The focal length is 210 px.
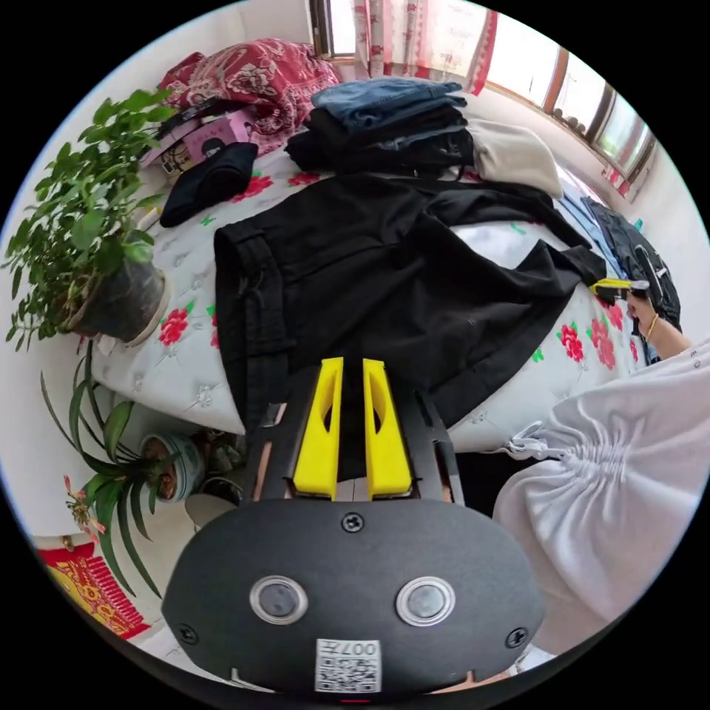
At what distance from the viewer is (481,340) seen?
0.236m

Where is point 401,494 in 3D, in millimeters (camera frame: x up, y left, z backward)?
(-45, -15, -61)

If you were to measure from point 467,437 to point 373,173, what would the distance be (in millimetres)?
562

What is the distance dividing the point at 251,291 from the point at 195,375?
0.150 metres

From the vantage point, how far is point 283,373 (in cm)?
23.9

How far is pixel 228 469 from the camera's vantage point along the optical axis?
791 mm

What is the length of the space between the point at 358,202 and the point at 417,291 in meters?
0.199

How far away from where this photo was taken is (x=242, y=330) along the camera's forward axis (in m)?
0.254

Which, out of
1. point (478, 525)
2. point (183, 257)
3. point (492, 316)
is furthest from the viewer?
point (183, 257)

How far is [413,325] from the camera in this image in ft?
0.798

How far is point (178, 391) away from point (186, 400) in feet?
0.073

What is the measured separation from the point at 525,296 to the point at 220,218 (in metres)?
0.629

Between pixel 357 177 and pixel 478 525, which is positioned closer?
pixel 478 525

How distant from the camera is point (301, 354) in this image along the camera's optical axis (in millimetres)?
243

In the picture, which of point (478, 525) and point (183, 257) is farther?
point (183, 257)

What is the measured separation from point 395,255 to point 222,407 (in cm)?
31.8

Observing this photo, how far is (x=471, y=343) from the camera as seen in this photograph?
230 millimetres

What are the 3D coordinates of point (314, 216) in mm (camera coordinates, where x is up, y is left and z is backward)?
(236, 70, -290)

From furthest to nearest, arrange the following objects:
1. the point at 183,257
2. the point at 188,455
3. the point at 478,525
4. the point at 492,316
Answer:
1. the point at 188,455
2. the point at 183,257
3. the point at 492,316
4. the point at 478,525

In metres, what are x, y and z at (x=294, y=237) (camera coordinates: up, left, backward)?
(0.187, 0.096, -0.276)

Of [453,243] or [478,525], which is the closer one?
[478,525]

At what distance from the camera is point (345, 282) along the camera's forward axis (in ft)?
0.861

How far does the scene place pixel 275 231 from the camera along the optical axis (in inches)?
10.80
